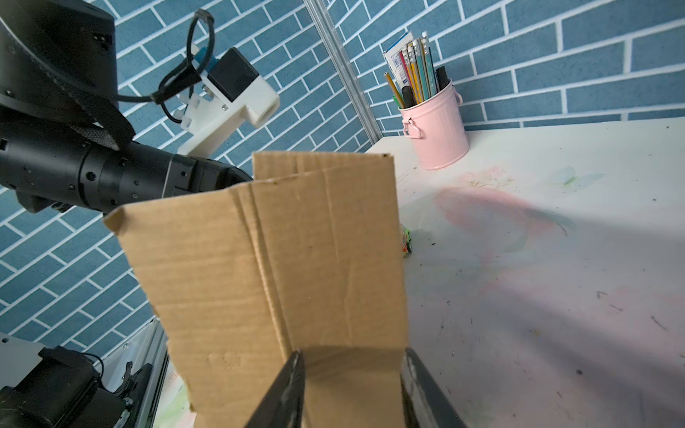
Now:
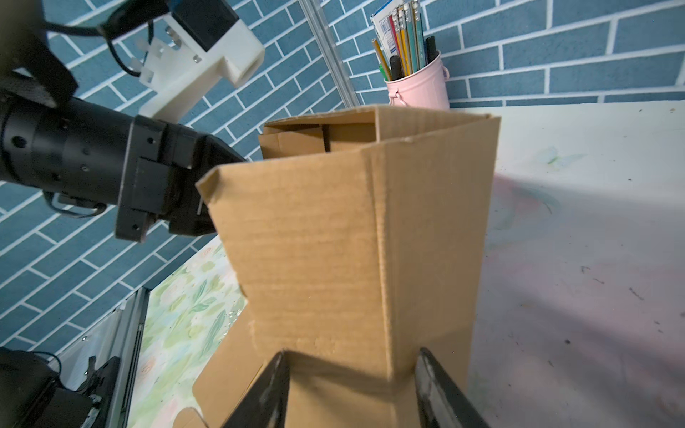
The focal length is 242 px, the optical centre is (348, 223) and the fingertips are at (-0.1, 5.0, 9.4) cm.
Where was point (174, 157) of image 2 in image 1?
[200, 186]
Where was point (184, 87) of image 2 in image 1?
[213, 130]
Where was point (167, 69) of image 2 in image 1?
[202, 116]
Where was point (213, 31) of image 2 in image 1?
[238, 86]
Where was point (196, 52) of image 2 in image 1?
[224, 102]
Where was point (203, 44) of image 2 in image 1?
[229, 96]
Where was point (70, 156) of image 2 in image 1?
[125, 186]
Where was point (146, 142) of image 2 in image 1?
[180, 175]
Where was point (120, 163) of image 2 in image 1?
[160, 191]
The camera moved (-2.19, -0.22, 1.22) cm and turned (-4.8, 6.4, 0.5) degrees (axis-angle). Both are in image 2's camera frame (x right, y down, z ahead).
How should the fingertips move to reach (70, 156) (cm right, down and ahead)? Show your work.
Same point in image 1: (125, 186)
Lens distortion: small
With the camera's turn undone = (125, 186) rotated by (4.8, -6.4, -0.5) degrees = (64, 161)
Shift in x = 64 - 70 = -6 px, too small to triangulate
Estimated depth: about 13.5 cm
Right of the camera: about -15.6 cm
Down from the camera: about -3.6 cm
From the fingertips = (right, down, depth) - fingertips = (-15.6, -3.6, 13.5) - (-0.1, 5.0, 9.4) = (-15.5, -8.6, 4.1) cm
Is that point where the fingertips would close? no
